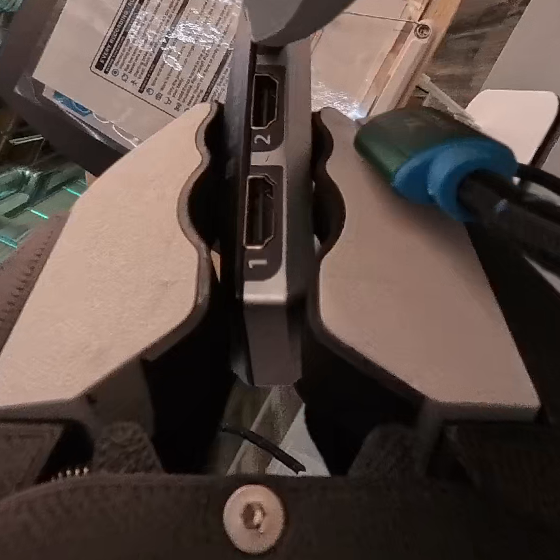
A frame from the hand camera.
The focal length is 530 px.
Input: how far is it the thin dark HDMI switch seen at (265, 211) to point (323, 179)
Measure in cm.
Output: About 1.3 centimetres, straight-line.
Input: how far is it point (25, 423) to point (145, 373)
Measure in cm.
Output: About 1.4 centimetres, straight-line.
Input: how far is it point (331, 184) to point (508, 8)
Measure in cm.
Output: About 264.9 centimetres, straight-line.
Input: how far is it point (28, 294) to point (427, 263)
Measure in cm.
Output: About 6.1 centimetres, straight-line.
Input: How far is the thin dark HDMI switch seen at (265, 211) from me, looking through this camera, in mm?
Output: Its depth is about 102 millimetres.
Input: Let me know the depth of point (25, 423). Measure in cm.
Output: Close to 6.8 centimetres.
